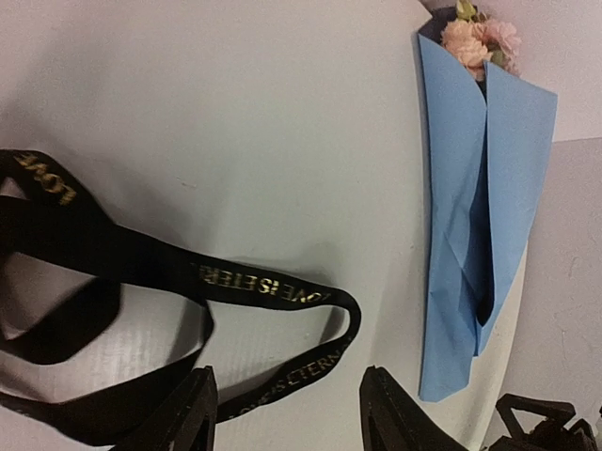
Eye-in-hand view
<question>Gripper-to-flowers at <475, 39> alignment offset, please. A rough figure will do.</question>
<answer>Translate 9 inches right and 6 inches up.</answer>
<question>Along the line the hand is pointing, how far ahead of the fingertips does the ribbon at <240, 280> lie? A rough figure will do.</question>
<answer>4 inches from the fingertips.</answer>
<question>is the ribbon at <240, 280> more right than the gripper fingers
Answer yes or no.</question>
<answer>no</answer>
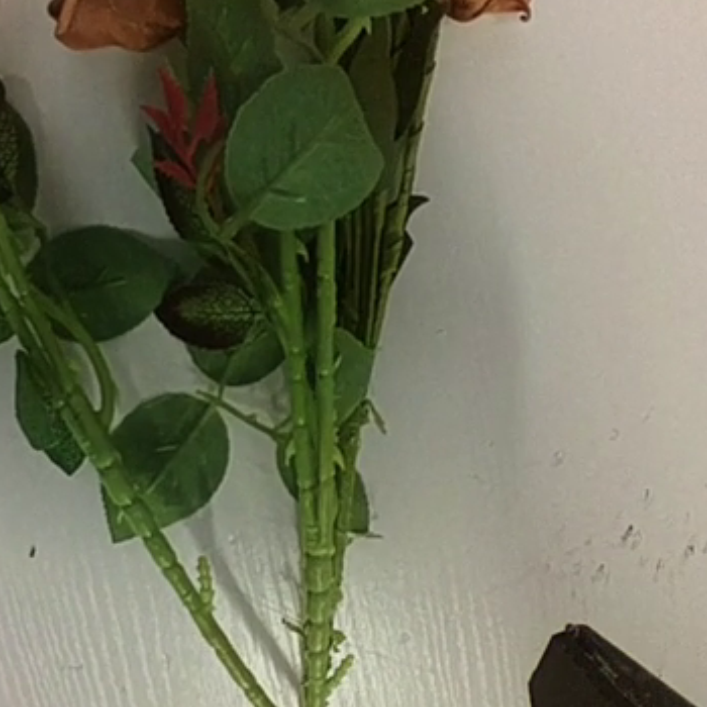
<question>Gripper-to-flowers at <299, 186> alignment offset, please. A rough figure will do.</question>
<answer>Translate 0 inches right and 2 inches up.</answer>
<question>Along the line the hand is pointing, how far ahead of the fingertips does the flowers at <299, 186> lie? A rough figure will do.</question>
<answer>3 inches from the fingertips.</answer>
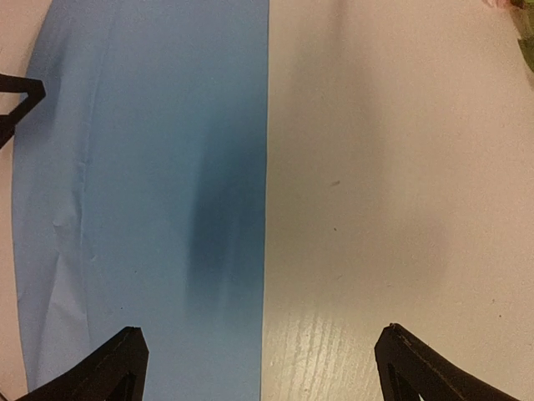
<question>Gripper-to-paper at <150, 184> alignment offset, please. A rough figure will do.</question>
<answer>Translate 3 inches left and 1 inch up.</answer>
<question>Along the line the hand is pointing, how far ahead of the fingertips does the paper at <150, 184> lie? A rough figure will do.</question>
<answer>4 inches from the fingertips.</answer>
